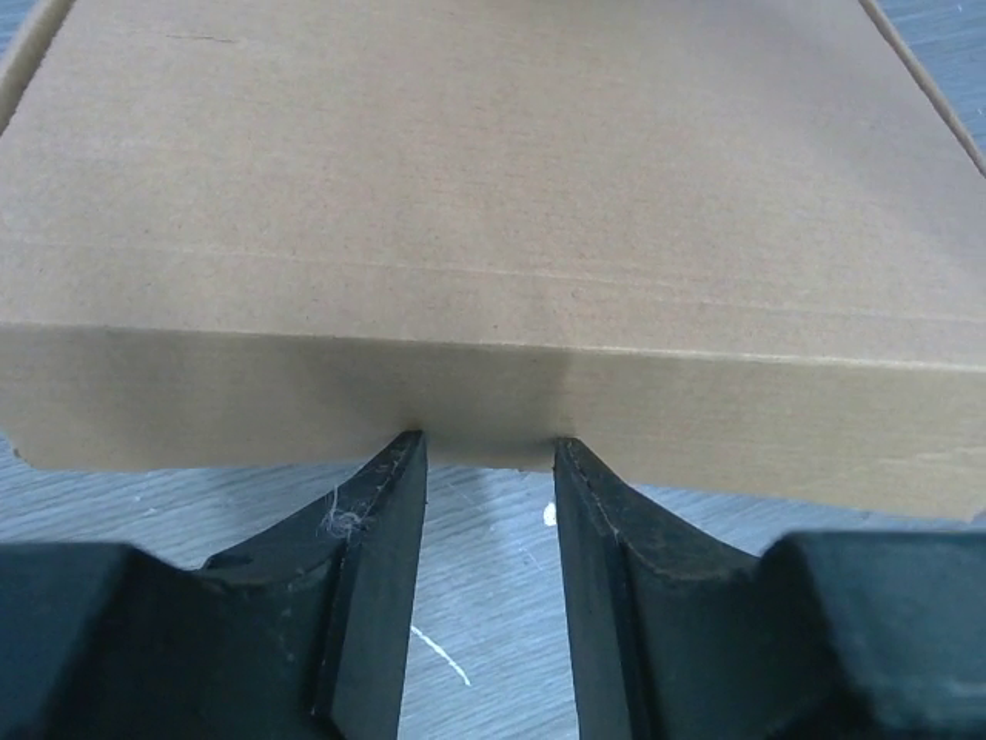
- Is the cardboard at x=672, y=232 on the gripper's line, within 30 millimeters? Reply YES or NO.
- NO.
- Find the distance between the cardboard and the camera. Measure in mm. Roughly is fine.
- 145 millimeters.
